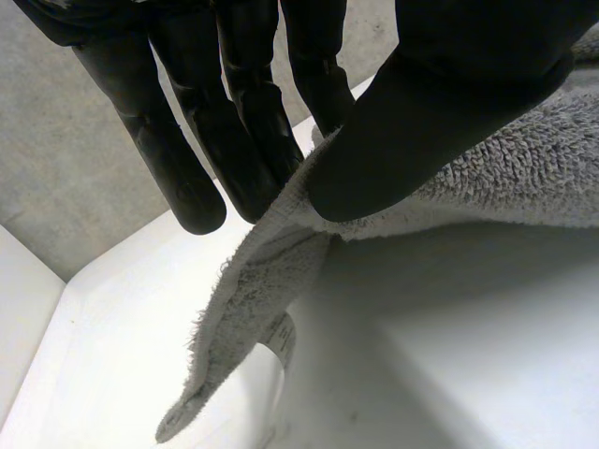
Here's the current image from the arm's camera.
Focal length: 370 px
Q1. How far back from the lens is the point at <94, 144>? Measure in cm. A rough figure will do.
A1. 63 cm

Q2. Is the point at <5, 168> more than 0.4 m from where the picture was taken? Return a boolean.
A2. true

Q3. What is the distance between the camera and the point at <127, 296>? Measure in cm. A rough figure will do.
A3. 50 cm

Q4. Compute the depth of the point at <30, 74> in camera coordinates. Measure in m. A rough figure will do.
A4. 0.56 m

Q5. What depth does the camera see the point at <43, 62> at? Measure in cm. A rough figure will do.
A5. 57 cm

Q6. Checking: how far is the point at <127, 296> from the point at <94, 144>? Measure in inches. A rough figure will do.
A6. 12 in

